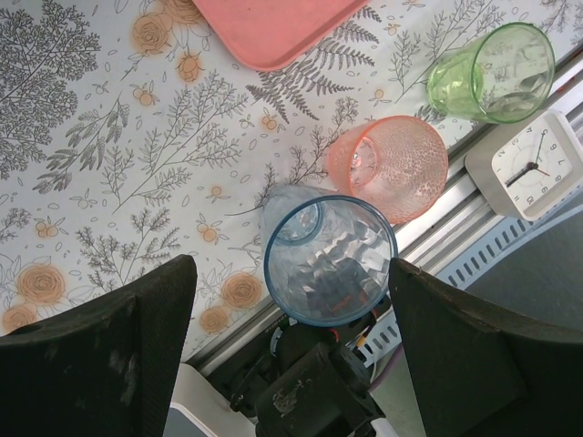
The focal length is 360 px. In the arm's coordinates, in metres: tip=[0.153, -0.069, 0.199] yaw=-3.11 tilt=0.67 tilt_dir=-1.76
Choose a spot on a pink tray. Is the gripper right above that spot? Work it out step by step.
Pink tray: at (266, 34)
Going straight down, the gripper lands at: (275, 231)
Offset right in the picture ≈ 0.009 m (measured parallel to the ground, though from here the point appears left of the landing spot)
Offset up in the picture ≈ 0.140 m
Picture right, in the arm's axes = (cos(yaw), sin(yaw)) = (cos(-3.11), sin(-3.11)) = (-1.000, -0.032)
Picture up, in the arm's axes = (-sin(yaw), cos(yaw)) = (0.032, -1.000)
Move = offset right × picture right + offset up × picture up = 0.009 × (-1.000, -0.032) + 0.140 × (0.032, -1.000) = (-0.005, -0.140) m
Goal = tip + move = (0.153, -0.069) + (-0.005, -0.140) = (0.148, -0.209) m
Distance to move = √((-0.005)² + (-0.140)²) = 0.140 m
Lined up (within 0.02 m)? 0.140 ≥ 0.02, so no
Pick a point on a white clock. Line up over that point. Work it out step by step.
White clock: at (525, 166)
Going straight down, the gripper lands at: (275, 231)
Offset right in the picture ≈ 0.260 m
Offset up in the picture ≈ 0.024 m
Picture right, in the arm's axes = (cos(yaw), sin(yaw)) = (cos(-3.11), sin(-3.11)) = (-1.000, -0.032)
Picture up, in the arm's axes = (-sin(yaw), cos(yaw)) = (0.032, -1.000)
Move = offset right × picture right + offset up × picture up = 0.260 × (-1.000, -0.032) + 0.024 × (0.032, -1.000) = (-0.259, -0.032) m
Goal = tip + move = (0.153, -0.069) + (-0.259, -0.032) = (-0.106, -0.101) m
Distance to move = √((-0.259)² + (-0.032)²) = 0.261 m
Lined up already (within 0.02 m)? 0.261 ≥ 0.02, so no
